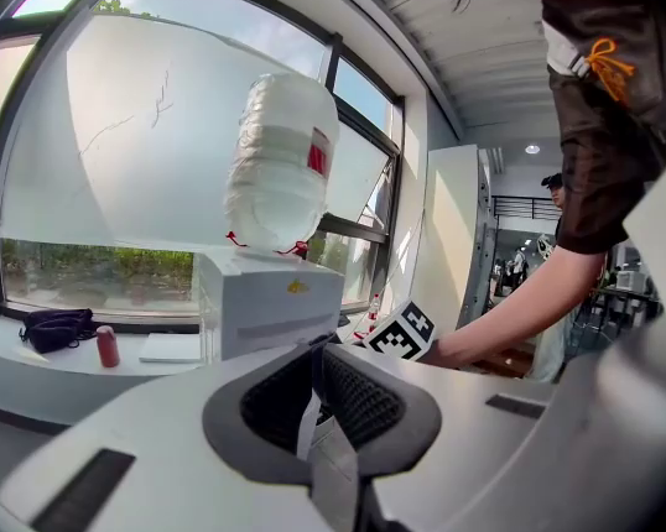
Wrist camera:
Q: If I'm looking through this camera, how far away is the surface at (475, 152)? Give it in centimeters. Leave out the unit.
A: 110.7
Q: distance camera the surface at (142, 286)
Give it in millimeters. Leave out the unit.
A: 646
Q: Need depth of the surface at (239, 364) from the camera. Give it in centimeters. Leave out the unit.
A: 7.8
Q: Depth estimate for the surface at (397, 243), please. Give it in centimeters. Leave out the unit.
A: 162.6
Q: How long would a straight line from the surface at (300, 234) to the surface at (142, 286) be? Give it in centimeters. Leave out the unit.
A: 88.1
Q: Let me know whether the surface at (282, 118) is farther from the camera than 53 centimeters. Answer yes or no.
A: no
